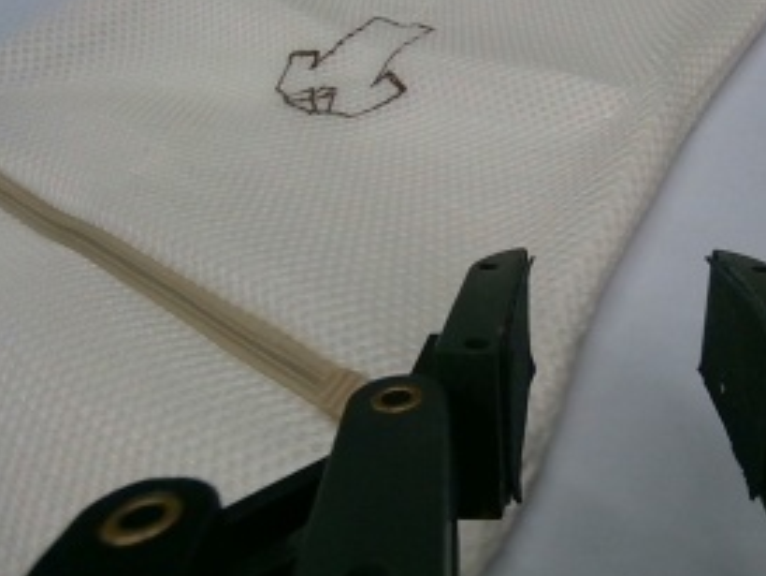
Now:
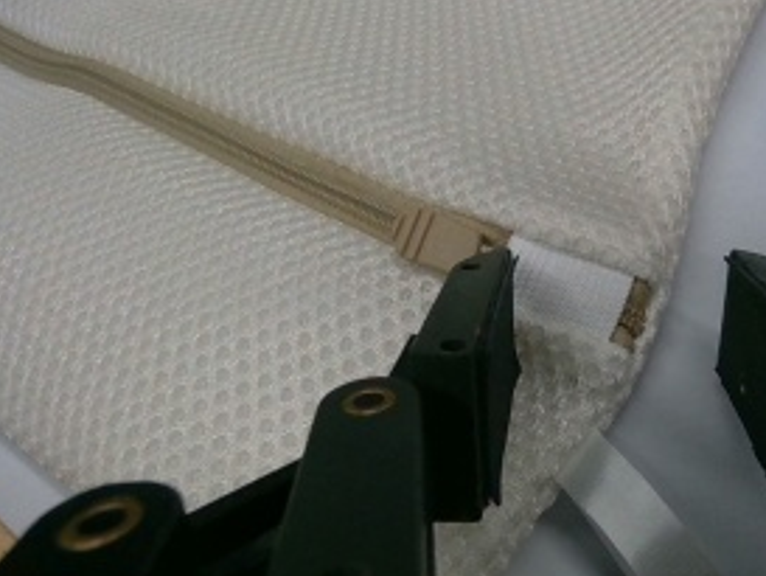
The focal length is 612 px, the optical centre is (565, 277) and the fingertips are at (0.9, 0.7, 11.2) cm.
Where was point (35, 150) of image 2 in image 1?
[31, 304]
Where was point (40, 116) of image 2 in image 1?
[42, 273]
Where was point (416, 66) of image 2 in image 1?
[359, 253]
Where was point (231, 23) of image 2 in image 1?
[212, 203]
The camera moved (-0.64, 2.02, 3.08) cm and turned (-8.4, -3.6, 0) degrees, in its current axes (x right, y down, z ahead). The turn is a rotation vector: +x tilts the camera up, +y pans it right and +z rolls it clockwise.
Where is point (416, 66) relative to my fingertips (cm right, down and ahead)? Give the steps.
Match in image 1: (359, 253)
Lens distortion: small
Corrected for the turn = (359, 253) rotated by (8.4, 3.6, 0) degrees = (398, 163)
Parallax in y = 163 - 66 = 97 px
Pixels from centre = 163 - 277 = -114 px
Depth = (focal length * move down - pixels from centre * move ahead) / parallax = (612 * 2.02 - (-114) * 3.08) / 97 = (1236.24 - (-351.12)) / 97 = 1587.36 / 97 = 16.4 cm
Right of the camera = (x - centre x) * depth / focal length = (416 - 565) * 16.4 / 612 = -4.0 cm
Down from the camera = (y - centre y) * depth / focal length = (66 - 277) * 16.4 / 612 = -5.7 cm
Offset = (right, down, depth) - fingertips = (-4.0, -5.7, 16.4) - (0.9, 0.7, 11.2) = (-4.9, -6.4, 5.2) cm
Between the fingers? no
